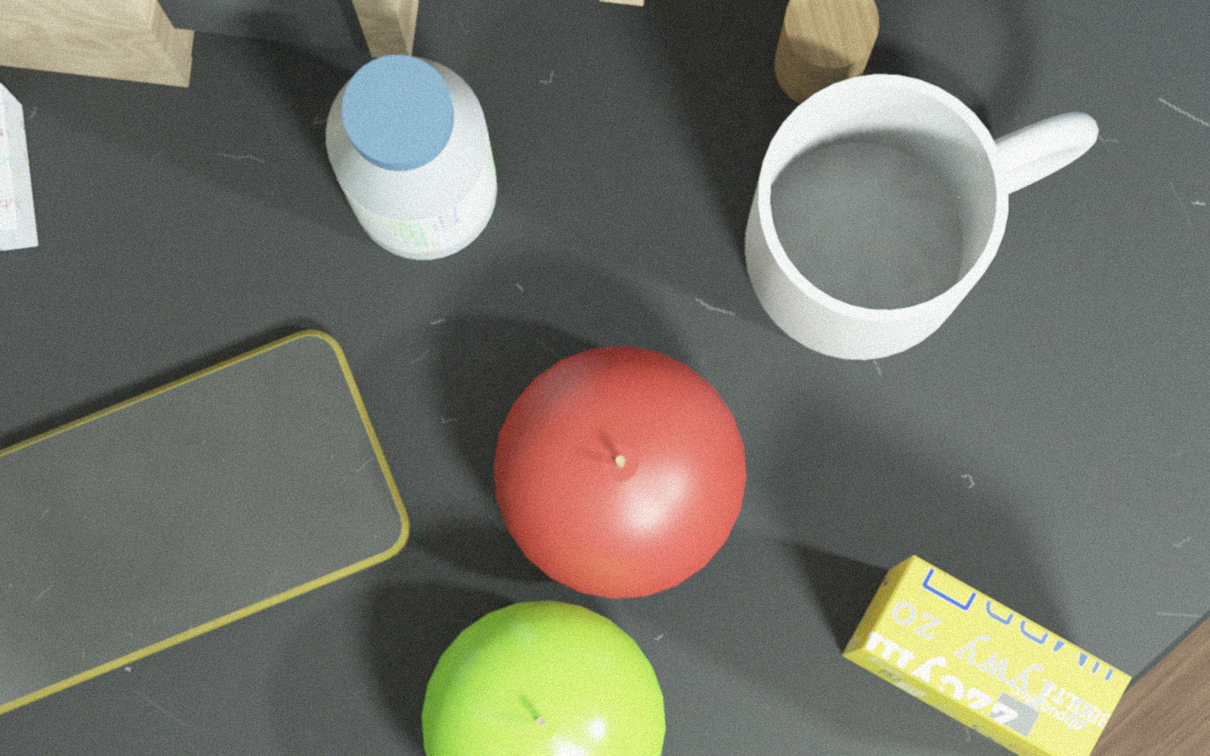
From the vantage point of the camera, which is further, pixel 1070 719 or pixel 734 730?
pixel 734 730

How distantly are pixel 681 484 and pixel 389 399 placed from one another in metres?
0.114

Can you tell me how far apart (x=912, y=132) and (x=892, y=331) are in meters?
0.072

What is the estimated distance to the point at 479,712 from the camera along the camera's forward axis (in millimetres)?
966

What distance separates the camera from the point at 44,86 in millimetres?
1049

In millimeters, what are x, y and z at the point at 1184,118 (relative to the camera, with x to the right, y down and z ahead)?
(180, -81, 1047)

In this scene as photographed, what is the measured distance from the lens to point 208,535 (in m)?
1.026

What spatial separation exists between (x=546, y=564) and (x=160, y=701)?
13.4 cm

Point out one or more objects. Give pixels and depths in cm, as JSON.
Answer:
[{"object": "mug", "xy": [887, 211], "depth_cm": 104.0}, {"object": "box", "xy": [984, 663], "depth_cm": 94.6}]

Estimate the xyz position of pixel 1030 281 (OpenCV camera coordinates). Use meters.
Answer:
(0.132, -0.030, 1.042)

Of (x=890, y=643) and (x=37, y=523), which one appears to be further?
(x=37, y=523)

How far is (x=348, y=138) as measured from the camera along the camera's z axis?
0.935m

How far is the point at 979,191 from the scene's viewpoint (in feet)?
3.228

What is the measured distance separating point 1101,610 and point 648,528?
0.155m

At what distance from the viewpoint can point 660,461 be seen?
0.969m

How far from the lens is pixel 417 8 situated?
3.410 feet

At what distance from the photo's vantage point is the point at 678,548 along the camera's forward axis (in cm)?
97.7
